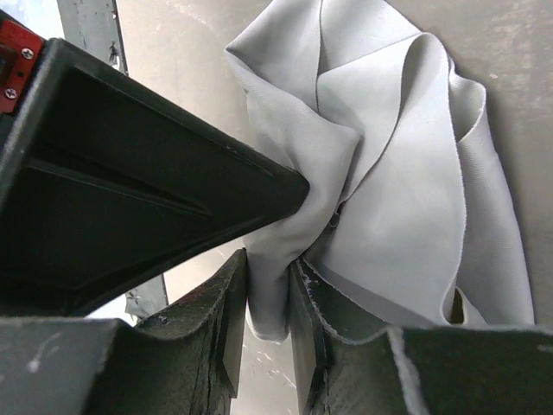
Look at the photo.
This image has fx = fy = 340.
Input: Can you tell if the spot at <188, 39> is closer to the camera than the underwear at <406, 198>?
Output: nope
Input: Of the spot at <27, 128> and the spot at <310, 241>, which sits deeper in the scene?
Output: The spot at <310, 241> is farther.
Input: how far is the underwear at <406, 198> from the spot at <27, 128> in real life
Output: My estimate is 9.6 cm.
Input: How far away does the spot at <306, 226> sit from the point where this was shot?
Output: I'd say 11.9 cm.
